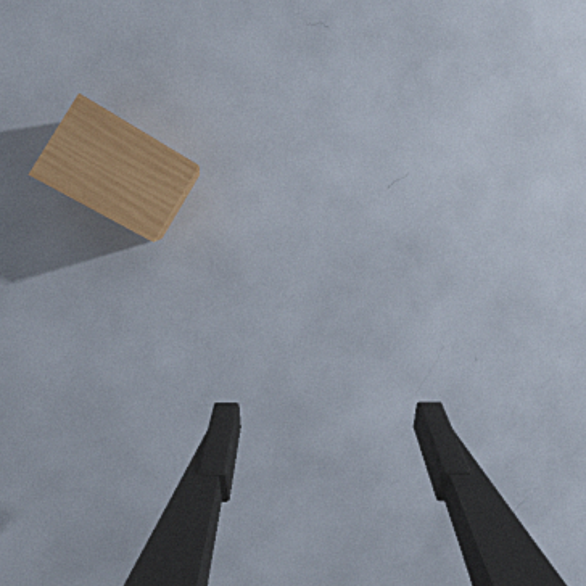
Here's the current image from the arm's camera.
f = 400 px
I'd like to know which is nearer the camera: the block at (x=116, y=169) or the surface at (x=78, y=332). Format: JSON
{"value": "block at (x=116, y=169)"}

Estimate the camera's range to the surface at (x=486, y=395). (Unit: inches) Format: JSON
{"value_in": 10.7}

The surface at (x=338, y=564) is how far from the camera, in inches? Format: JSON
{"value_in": 10.6}

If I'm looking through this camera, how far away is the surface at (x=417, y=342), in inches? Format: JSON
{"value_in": 10.0}

